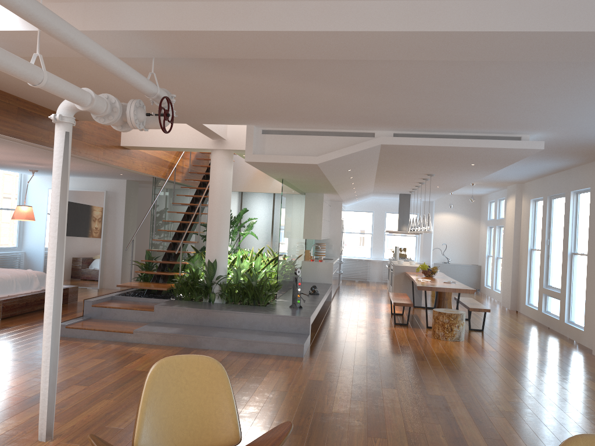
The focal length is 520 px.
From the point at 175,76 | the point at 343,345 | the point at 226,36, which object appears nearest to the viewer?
the point at 226,36

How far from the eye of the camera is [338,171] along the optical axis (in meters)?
7.24

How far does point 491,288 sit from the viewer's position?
1322 cm

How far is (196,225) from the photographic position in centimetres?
933

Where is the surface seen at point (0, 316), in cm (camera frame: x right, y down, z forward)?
(-411, 129, 713)

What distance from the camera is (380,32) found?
9.59 ft

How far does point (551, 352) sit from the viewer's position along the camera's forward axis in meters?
6.99

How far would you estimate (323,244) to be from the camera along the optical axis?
41.5 feet

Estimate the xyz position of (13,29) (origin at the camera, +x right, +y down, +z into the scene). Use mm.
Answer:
(-1762, -1199, 3199)

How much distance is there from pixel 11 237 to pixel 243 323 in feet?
22.9

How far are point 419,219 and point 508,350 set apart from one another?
11.9 feet

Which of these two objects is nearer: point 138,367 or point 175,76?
point 175,76

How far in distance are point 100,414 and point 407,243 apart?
12841 mm

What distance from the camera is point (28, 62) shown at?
272 centimetres

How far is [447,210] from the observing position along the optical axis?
49.3 feet

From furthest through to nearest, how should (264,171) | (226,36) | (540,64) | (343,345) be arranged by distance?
(264,171), (343,345), (540,64), (226,36)

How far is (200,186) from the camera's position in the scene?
33.2ft

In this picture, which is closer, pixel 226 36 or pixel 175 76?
pixel 226 36

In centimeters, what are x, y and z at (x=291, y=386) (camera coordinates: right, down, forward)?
(-5, 154, 486)

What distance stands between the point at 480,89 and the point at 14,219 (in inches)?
292

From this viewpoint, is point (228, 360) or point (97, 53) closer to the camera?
point (97, 53)

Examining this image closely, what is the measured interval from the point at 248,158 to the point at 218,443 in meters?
4.00

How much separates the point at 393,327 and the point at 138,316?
3891 mm
